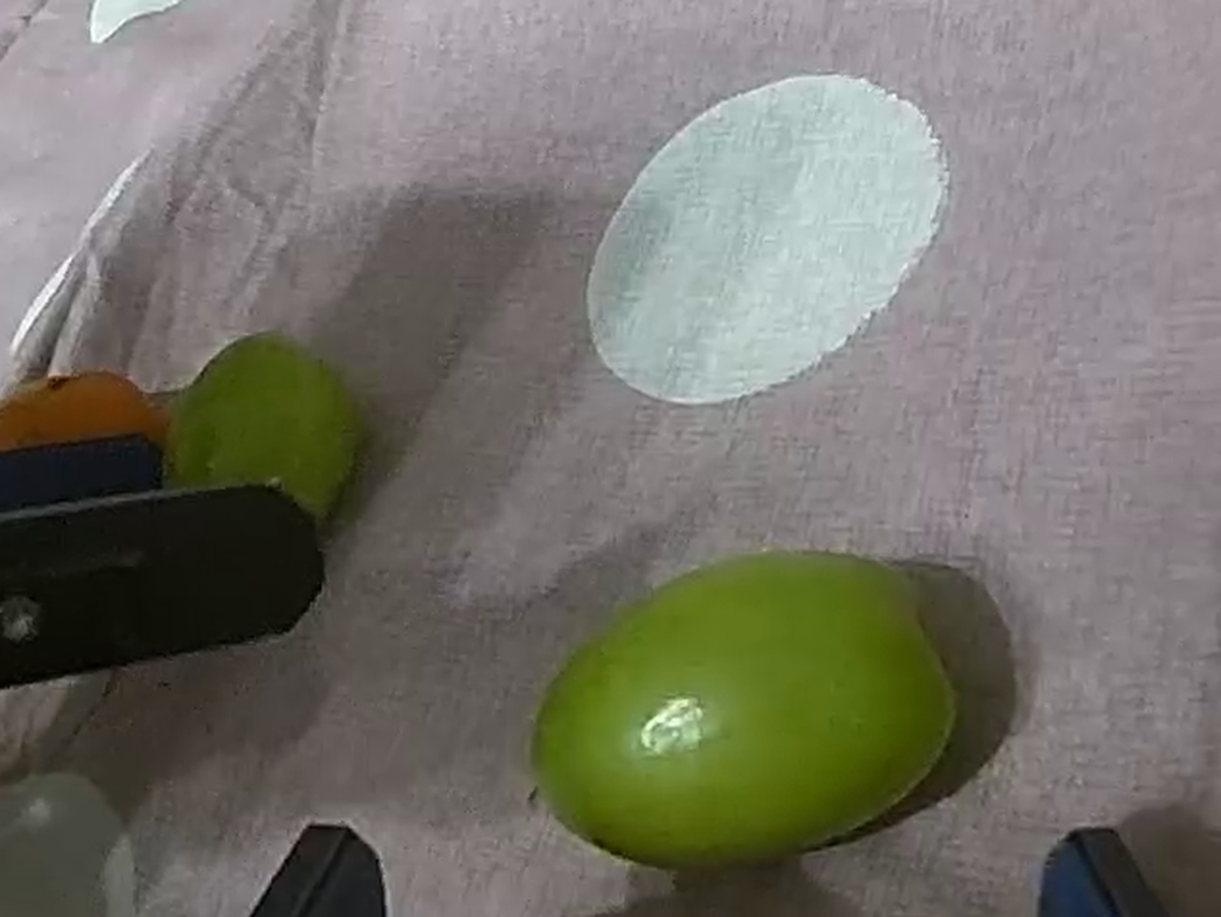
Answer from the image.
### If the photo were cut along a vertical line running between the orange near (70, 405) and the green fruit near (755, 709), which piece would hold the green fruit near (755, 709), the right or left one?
Right

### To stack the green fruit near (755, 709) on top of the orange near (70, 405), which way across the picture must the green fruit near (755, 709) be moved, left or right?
Left

